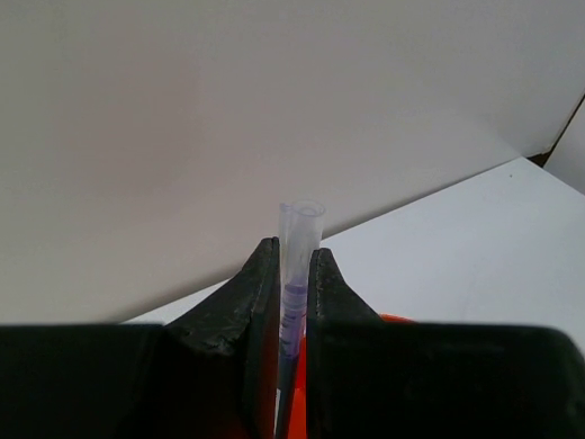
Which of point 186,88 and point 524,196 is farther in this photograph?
point 524,196

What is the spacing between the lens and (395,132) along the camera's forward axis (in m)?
0.415

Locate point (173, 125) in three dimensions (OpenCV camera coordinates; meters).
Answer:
(-0.072, -0.057, 0.271)

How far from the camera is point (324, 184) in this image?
40.5 cm

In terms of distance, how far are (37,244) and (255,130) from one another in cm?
15.5

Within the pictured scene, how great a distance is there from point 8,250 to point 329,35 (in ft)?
0.782

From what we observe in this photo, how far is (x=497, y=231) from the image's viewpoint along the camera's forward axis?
513 millimetres

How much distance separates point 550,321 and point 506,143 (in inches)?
10.58

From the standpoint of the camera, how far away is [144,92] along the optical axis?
9.72 inches

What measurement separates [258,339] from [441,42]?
36.2 cm

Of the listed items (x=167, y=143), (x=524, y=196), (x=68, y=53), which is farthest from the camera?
(x=524, y=196)

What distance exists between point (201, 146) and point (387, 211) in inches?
11.02

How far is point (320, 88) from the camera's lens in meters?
0.321

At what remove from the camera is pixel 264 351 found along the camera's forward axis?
0.078 meters

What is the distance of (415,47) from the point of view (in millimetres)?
351

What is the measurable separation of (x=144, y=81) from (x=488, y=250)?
0.404 meters

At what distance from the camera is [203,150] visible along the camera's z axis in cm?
29.7

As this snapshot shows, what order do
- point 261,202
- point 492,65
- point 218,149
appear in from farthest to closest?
point 492,65 > point 261,202 > point 218,149

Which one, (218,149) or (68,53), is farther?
(218,149)

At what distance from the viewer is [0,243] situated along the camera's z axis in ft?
0.846

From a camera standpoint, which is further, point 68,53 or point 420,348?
point 68,53

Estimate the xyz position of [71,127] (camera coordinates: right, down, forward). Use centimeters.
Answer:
(-11.6, -4.8, 23.6)

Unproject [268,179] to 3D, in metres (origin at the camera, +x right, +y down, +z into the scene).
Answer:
(-0.019, -0.032, 0.356)
